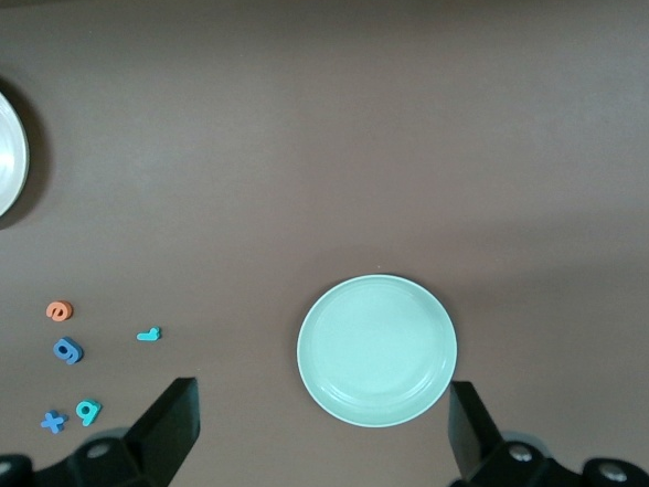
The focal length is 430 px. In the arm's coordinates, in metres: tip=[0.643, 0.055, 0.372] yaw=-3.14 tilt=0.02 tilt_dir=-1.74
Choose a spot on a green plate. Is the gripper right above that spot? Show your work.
Green plate: at (378, 350)
Where the gripper would land: (343, 253)
Gap right in the image ≈ 0.042 m
Gap up in the image ≈ -0.127 m
Image right, in the arm's axes = (cos(yaw), sin(yaw)) = (cos(-3.14), sin(-3.14)) = (-1.000, -0.002)
Image up, in the arm's axes = (-sin(yaw), cos(yaw)) = (0.002, -1.000)
Move = gap right × image right + gap up × image up = 0.042 × (-1.000, -0.002) + (-0.127) × (0.002, -1.000) = (-0.042, 0.127) m
Target = tip + move = (0.643, 0.055) + (-0.042, 0.127) = (0.601, 0.182) m
Distance to move = √((-0.042)² + 0.127²) = 0.134 m
Lined up (within 0.02 m)? 0.134 ≥ 0.02, so no
